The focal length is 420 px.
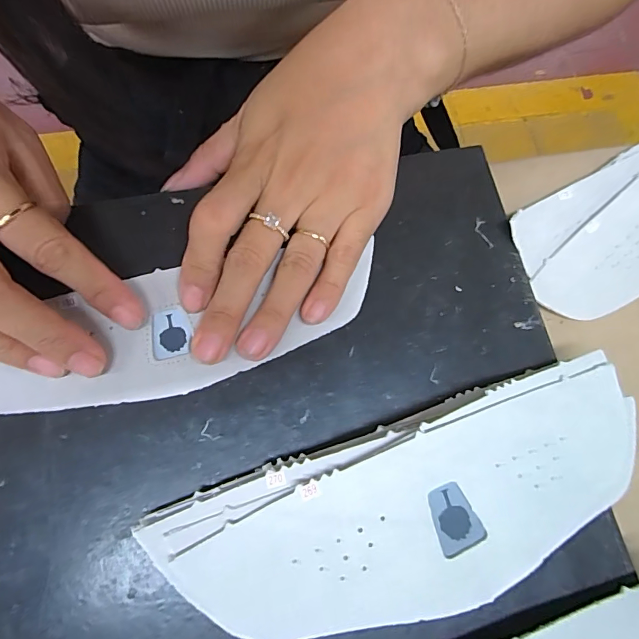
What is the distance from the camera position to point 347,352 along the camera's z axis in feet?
0.650

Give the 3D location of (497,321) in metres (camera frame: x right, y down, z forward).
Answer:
(0.089, 0.001, 0.206)

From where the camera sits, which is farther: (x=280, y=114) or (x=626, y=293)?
(x=626, y=293)

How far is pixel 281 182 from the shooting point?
0.608 ft

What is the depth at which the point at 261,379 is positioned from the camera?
0.192 m

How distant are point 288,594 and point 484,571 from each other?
7.1 centimetres

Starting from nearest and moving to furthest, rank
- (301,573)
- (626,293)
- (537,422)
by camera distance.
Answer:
(301,573) < (537,422) < (626,293)

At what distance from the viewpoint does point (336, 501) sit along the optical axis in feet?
0.509

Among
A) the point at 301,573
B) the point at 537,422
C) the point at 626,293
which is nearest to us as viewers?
the point at 301,573

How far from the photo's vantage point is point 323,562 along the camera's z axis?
5.96 inches

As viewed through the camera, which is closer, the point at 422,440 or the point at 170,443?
the point at 422,440

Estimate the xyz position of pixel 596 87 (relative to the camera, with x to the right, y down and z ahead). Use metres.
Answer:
(0.814, -0.681, 1.215)

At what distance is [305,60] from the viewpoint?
0.188 m

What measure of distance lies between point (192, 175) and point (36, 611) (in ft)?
0.652

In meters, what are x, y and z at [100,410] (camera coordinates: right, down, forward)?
(-0.095, 0.040, 0.183)

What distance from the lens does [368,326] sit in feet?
0.660

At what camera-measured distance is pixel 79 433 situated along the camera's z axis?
181mm

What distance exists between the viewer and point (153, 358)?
188 millimetres

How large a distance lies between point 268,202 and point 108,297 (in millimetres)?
80

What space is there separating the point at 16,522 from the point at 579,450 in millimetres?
233

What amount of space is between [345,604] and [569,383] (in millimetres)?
132

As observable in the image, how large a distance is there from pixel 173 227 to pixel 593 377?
210mm

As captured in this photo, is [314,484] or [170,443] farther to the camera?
[170,443]
